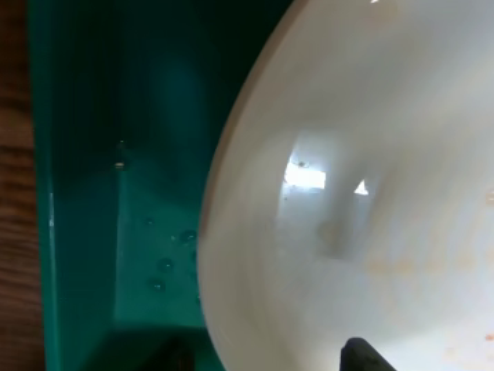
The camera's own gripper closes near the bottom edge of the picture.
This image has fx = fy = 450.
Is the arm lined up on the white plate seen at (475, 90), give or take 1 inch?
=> No.
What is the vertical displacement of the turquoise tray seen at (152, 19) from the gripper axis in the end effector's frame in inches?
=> Up 2.5 inches.
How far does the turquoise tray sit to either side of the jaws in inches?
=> Left 0.9 inches.
